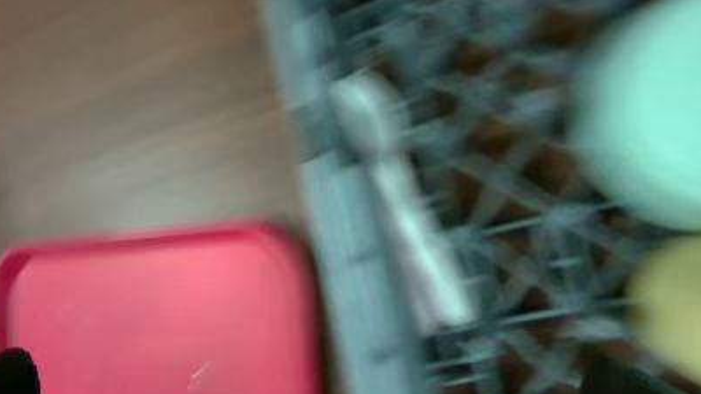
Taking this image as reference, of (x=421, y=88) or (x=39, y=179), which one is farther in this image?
(x=39, y=179)

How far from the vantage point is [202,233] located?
417 millimetres

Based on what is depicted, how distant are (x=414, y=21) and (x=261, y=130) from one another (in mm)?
132

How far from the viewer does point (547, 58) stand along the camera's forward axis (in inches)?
13.59

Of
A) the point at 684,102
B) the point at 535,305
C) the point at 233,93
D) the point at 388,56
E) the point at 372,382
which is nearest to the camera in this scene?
the point at 684,102

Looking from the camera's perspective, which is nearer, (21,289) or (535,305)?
(535,305)

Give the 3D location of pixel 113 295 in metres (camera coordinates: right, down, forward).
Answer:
(-0.189, 0.078, 0.442)

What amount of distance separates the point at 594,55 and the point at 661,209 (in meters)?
0.108

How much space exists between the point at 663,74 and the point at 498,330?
6.58 inches

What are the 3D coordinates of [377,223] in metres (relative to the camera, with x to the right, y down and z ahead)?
(0.015, 0.015, 0.337)

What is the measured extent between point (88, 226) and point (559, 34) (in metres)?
0.381

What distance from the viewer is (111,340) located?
44.1 centimetres

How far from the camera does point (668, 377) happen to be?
12.50 inches

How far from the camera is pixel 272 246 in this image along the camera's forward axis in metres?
0.400

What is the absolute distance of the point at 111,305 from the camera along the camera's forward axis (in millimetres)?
443

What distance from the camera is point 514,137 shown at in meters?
0.351

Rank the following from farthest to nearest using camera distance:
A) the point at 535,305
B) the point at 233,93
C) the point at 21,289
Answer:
1. the point at 21,289
2. the point at 233,93
3. the point at 535,305

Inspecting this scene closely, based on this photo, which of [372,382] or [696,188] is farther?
[372,382]

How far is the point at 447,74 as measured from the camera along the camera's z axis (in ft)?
1.194

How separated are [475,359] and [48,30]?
0.447 m

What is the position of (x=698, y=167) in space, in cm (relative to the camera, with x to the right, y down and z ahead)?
(14.1, -1.3, 24.1)

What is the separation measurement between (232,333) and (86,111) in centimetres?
22.9

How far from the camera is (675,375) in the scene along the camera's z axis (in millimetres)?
316
